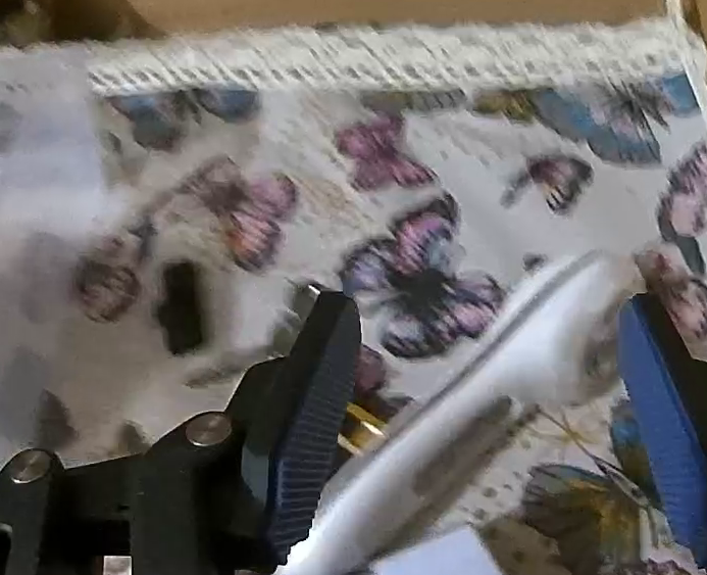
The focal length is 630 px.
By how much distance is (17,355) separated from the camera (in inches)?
9.71

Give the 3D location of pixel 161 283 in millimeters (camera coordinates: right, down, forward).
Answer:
(-82, 1, 263)

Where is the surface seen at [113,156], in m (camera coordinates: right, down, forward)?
(-0.131, -0.063, 0.317)

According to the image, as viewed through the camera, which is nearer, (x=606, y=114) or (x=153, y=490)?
(x=153, y=490)

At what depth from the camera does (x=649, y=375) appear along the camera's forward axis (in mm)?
96

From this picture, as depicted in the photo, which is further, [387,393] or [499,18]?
[499,18]

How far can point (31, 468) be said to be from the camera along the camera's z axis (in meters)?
0.079

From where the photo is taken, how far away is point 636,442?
0.620ft

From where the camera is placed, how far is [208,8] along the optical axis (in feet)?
1.312

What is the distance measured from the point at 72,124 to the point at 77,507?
31.1cm

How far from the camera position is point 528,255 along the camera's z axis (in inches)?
9.67

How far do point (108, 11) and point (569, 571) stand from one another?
43.9 centimetres

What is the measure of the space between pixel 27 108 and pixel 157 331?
0.204 m

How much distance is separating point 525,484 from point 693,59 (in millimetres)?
207

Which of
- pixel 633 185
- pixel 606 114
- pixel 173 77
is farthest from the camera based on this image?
pixel 173 77

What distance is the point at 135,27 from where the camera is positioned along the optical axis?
41.3cm

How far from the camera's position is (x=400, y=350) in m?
0.229

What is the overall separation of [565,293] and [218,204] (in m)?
0.167

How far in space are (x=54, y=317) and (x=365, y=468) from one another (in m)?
0.161

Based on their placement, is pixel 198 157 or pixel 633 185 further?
pixel 198 157

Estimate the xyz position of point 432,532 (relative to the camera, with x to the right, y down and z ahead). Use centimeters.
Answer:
(2.1, 7.7, 18.5)

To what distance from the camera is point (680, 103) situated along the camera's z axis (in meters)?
0.269

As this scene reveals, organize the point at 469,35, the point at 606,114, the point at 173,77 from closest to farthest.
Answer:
the point at 606,114 < the point at 469,35 < the point at 173,77
